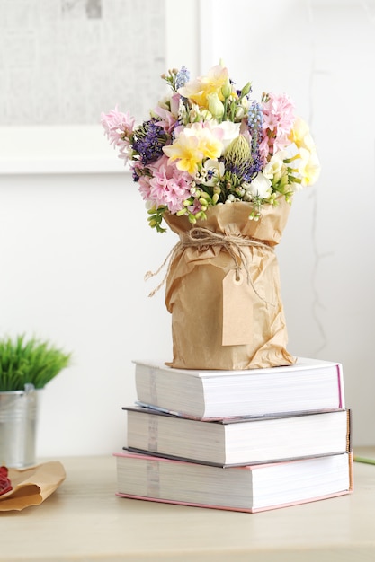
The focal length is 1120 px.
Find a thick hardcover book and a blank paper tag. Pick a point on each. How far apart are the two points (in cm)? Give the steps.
Thick hardcover book: pixel (234, 481), depth: about 131.1 cm
Blank paper tag: pixel (236, 310), depth: about 133.5 cm
Difference in the image plane: about 20.0 cm
Depth difference = 133.5 - 131.1 = 2.4 cm
Total distance = sqrt(difference in the image plane^2 + depth difference^2) = sqrt(20.0^2 + 2.4^2) = 20.1 cm
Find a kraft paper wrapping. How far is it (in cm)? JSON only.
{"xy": [227, 290], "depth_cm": 133.3}
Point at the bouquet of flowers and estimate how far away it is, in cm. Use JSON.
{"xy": [220, 210], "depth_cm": 133.9}
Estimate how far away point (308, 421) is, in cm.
135.0
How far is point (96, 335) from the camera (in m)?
1.721
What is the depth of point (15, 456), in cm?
158.6
